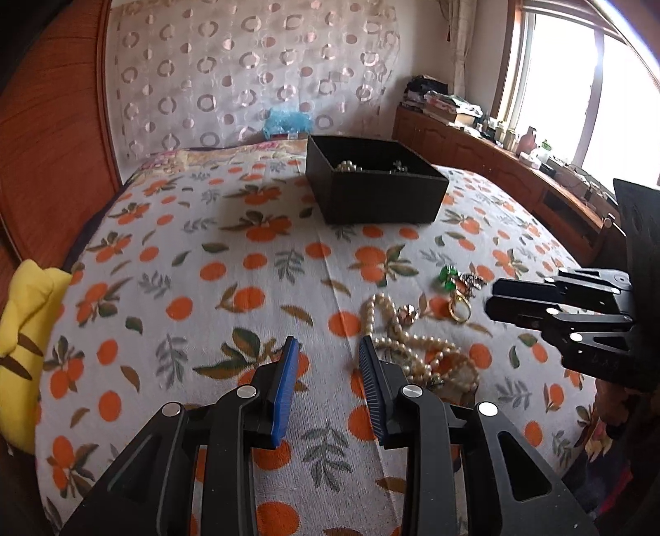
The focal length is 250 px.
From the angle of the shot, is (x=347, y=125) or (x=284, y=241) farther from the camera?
(x=347, y=125)

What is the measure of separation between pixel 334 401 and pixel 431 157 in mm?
2006

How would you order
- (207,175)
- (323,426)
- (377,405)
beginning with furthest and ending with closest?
(207,175), (323,426), (377,405)

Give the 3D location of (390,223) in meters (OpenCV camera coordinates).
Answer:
(0.064, -0.059, 0.255)

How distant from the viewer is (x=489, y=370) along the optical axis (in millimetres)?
146

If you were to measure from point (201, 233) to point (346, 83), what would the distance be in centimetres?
209.0

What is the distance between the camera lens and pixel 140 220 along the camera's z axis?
0.735 ft

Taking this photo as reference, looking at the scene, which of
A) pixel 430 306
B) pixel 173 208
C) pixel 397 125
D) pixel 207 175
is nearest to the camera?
pixel 430 306

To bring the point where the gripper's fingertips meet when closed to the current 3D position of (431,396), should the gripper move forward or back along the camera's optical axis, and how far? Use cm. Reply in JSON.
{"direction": "back", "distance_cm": 5.9}

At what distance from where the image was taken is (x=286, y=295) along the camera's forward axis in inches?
6.93

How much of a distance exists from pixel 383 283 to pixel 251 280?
100mm

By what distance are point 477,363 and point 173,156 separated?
1.431 metres

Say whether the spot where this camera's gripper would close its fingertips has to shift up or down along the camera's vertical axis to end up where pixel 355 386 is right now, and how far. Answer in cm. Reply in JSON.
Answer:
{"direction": "down", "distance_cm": 2.5}

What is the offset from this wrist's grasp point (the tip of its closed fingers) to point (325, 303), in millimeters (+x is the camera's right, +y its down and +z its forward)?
(-3, -19, 44)

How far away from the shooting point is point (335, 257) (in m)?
0.209

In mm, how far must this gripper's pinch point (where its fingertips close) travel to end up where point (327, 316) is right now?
39

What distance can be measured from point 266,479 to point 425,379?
4.12 inches

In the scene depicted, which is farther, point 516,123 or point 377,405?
point 516,123

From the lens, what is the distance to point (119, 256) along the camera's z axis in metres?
0.184

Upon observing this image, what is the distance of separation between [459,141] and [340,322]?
69.83 inches

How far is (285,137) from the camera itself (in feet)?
5.383

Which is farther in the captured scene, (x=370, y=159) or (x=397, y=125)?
(x=397, y=125)

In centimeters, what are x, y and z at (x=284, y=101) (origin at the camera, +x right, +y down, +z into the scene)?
(-35.4, -141.4, 162.1)

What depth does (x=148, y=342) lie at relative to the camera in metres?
0.134

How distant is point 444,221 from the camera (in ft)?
0.909

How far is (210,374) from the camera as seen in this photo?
129mm

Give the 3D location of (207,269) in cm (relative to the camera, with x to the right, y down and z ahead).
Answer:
(-9.6, -0.9, 18.4)
